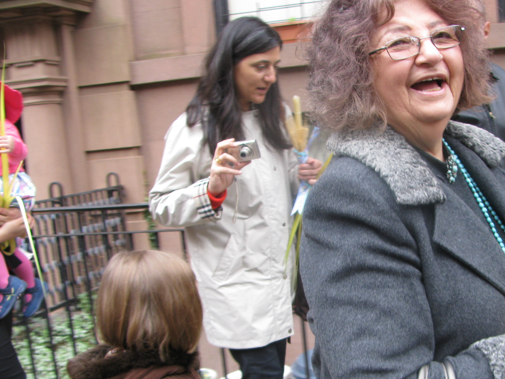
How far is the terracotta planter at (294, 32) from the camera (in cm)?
643.8
